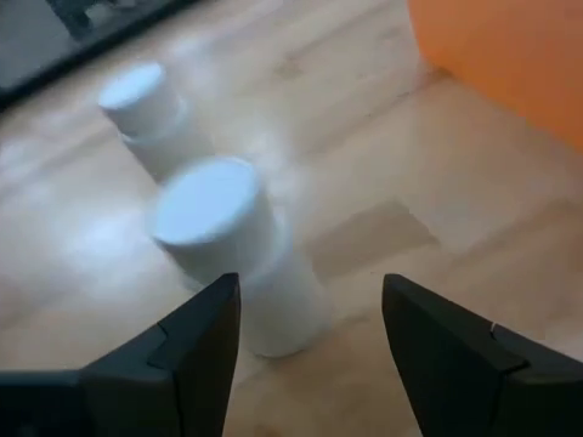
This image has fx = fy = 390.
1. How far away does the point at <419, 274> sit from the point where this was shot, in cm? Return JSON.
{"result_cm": 15.9}
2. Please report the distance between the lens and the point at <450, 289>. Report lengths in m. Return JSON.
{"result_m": 0.151}
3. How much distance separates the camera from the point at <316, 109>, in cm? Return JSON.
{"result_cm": 25.2}
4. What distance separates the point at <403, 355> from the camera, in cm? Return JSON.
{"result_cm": 9.2}
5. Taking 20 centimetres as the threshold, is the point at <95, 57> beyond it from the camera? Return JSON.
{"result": true}
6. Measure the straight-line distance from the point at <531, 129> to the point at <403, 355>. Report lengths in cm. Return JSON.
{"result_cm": 14.8}
